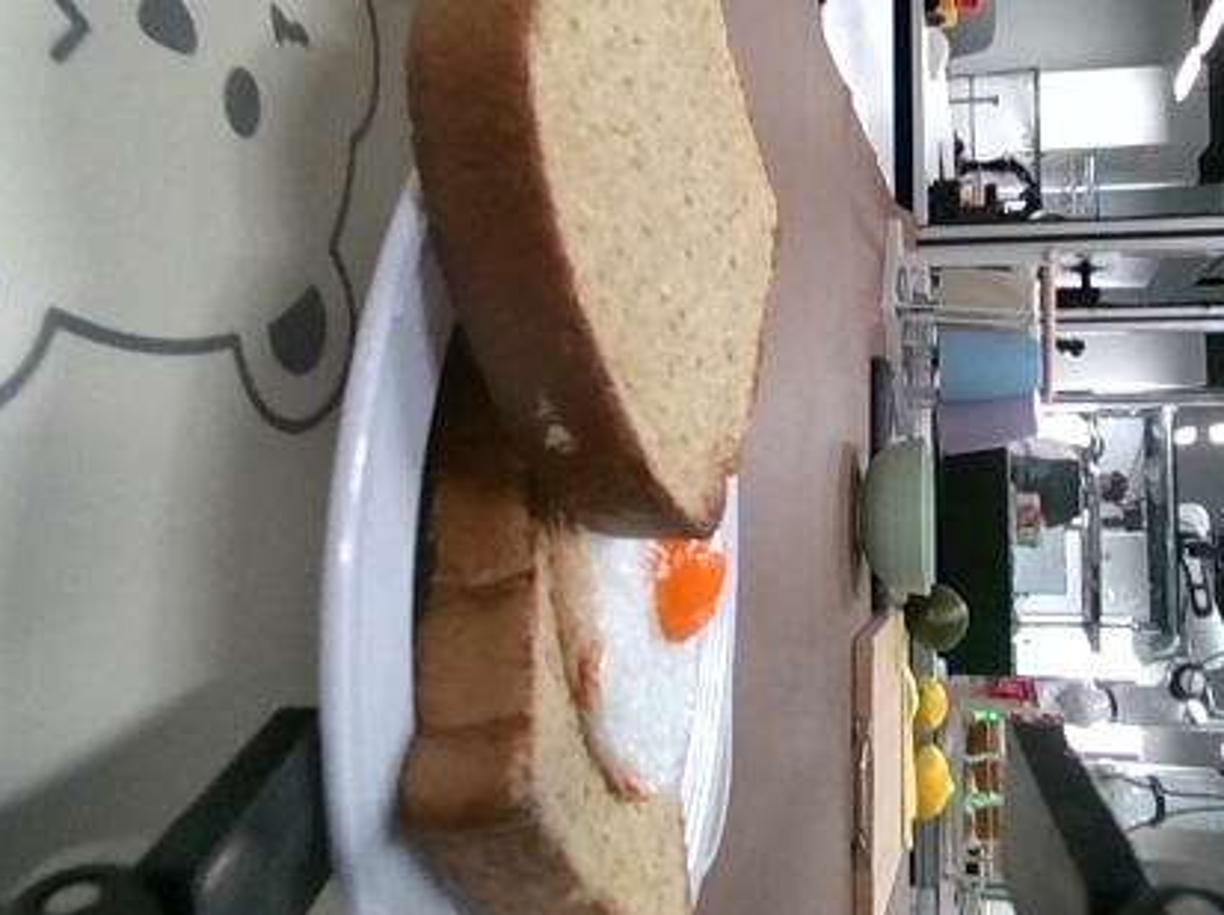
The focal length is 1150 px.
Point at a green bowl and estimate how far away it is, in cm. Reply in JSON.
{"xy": [899, 481], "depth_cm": 93.7}
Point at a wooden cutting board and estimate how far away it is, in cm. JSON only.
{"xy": [881, 649], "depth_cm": 97.8}
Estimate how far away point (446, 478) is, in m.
0.186
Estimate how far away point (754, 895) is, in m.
0.536
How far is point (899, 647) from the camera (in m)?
1.101
